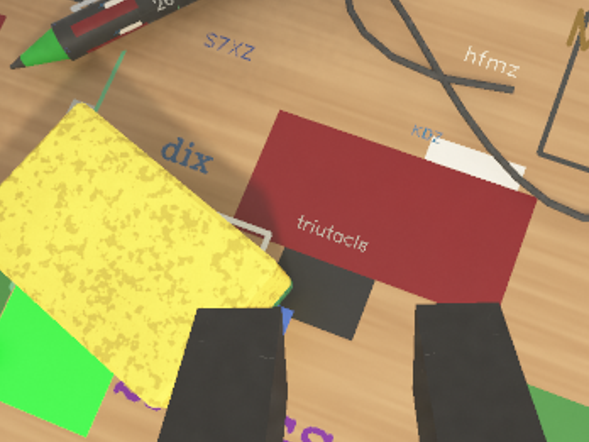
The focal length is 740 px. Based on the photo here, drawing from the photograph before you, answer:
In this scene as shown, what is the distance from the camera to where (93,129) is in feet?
0.908

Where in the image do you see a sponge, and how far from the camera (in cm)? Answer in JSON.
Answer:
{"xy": [119, 251], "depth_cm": 26.3}

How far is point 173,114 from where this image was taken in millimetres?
319

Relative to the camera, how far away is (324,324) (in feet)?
0.941

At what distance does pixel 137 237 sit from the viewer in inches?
10.37

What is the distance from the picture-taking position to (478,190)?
29.1 centimetres

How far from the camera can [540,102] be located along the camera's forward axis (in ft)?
0.974

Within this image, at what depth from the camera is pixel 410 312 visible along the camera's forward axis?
0.928 ft

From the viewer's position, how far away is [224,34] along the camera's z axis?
0.325 metres
